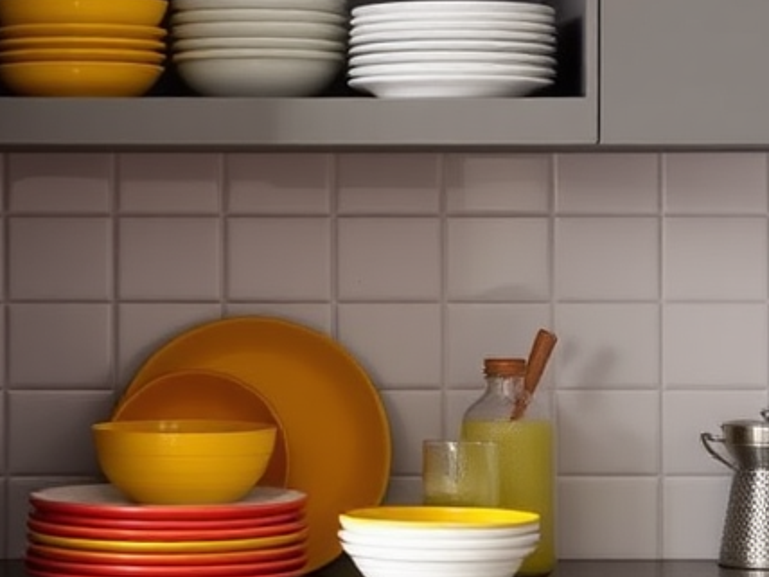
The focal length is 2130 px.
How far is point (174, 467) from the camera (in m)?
2.330
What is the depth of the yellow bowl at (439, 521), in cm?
232.0
